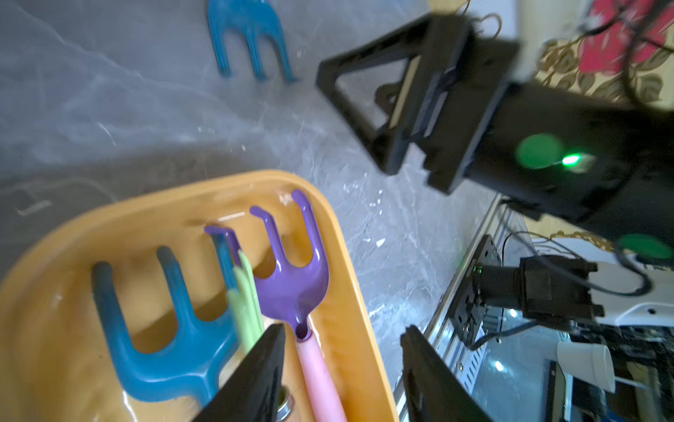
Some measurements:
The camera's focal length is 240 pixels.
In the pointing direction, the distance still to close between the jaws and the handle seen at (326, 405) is 4.1 cm.
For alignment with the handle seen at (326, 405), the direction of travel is left.
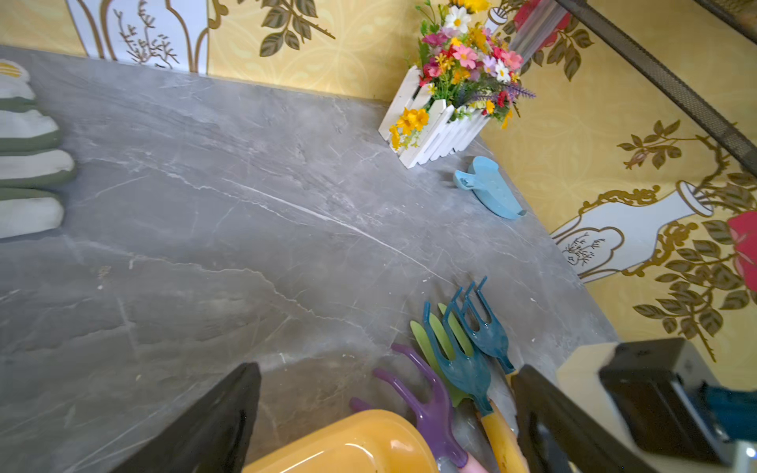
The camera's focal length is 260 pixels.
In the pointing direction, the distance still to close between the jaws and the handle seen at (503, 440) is 7.6 cm.
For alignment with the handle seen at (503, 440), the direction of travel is right.
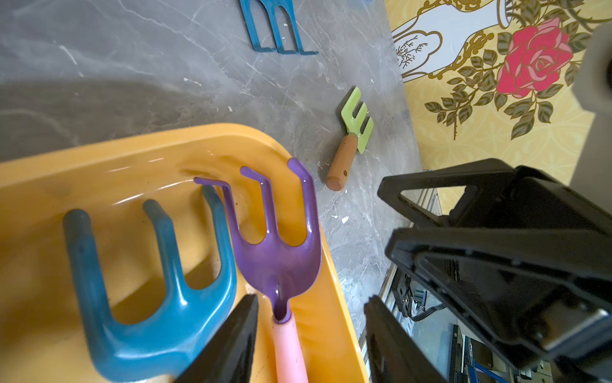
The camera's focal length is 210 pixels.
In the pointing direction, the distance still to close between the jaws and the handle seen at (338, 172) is 16.0 cm.
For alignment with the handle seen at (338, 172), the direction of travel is right.
